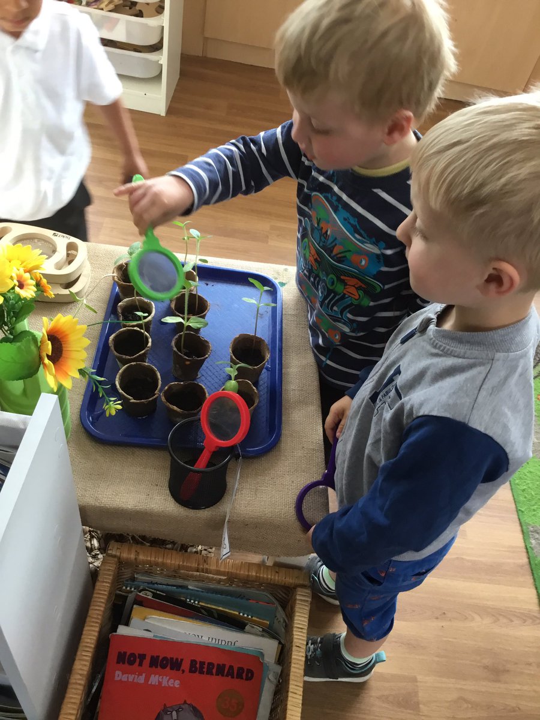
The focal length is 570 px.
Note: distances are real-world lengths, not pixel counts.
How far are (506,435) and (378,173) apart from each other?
1.46 ft

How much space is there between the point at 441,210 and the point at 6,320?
0.48 metres

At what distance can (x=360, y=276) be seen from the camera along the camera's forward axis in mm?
902

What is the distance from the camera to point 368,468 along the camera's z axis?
0.76 metres

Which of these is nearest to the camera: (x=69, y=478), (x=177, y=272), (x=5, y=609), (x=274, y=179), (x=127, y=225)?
(x=5, y=609)

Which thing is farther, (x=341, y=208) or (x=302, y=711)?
(x=302, y=711)

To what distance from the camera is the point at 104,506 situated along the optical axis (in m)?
0.76

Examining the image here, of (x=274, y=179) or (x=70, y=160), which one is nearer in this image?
(x=274, y=179)

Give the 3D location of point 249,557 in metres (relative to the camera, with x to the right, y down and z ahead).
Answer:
(-0.05, 0.47, 1.35)

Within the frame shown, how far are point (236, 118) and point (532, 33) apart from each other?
4.57 feet

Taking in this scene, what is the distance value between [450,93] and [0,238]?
2642 millimetres

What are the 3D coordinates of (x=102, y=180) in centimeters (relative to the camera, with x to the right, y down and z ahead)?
(-64, -69, 220)

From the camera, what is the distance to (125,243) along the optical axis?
2.02 meters

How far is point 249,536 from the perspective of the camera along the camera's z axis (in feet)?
2.58

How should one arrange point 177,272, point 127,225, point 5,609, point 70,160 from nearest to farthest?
1. point 5,609
2. point 177,272
3. point 70,160
4. point 127,225

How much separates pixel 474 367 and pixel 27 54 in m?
1.00

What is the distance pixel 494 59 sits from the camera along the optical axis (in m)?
2.68

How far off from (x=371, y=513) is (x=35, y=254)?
49 cm

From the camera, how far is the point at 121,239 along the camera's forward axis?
203 cm

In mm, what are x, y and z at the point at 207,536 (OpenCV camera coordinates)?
(-86, 242, 786)

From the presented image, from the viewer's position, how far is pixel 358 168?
2.80ft

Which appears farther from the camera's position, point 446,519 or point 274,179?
point 274,179

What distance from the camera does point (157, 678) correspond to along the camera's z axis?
860 millimetres
